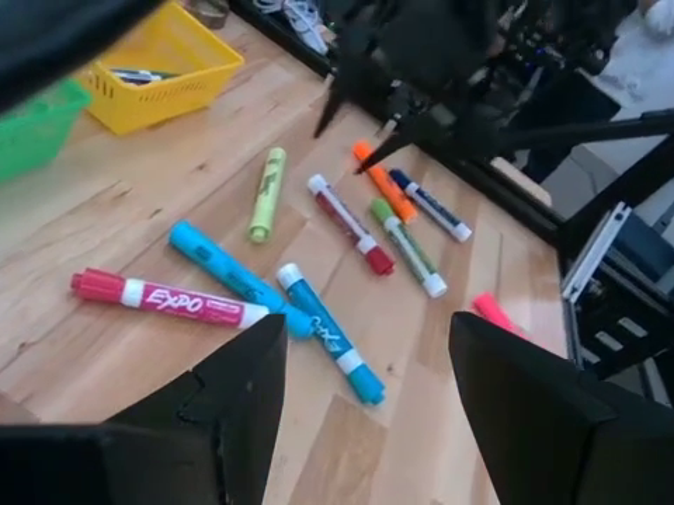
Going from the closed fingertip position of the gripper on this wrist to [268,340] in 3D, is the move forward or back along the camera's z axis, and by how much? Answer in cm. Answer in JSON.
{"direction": "back", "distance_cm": 2.3}

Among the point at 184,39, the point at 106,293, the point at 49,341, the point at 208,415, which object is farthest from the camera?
the point at 184,39

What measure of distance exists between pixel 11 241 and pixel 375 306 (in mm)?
266

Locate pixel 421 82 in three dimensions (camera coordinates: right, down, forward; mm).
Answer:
(57, -114, 305)

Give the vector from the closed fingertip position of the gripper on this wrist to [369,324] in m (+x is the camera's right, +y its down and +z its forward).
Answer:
(0.018, 0.040, 0.267)

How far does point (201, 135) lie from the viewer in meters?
0.424

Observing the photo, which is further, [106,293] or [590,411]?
[106,293]

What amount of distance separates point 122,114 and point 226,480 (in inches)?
13.76

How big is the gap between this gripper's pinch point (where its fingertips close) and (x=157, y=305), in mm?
207

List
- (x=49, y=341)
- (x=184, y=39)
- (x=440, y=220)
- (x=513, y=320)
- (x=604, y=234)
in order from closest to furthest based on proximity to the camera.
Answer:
(x=49, y=341) < (x=184, y=39) < (x=513, y=320) < (x=440, y=220) < (x=604, y=234)

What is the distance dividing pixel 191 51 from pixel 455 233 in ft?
1.129

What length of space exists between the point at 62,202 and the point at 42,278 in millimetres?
64

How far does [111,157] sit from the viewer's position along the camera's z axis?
35.0 centimetres

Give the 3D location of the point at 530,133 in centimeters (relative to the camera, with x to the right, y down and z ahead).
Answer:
(25.8, -15.9, 61.1)

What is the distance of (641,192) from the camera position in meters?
0.598

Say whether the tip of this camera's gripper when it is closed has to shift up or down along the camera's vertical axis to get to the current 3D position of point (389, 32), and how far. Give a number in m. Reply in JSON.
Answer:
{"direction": "up", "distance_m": 0.159}

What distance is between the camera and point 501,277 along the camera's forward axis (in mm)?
540

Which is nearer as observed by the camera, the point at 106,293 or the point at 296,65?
the point at 106,293

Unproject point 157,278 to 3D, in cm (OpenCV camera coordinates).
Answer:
(-12.0, 1.7, 30.3)

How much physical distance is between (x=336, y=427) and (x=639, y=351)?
624 mm

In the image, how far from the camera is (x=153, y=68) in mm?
453

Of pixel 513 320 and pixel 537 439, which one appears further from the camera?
pixel 513 320

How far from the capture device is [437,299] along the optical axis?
0.446 meters

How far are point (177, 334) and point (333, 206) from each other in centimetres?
20.2

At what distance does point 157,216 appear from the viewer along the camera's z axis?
0.336 m

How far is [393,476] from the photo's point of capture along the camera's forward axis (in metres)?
0.297

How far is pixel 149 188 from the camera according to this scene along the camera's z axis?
13.76 inches
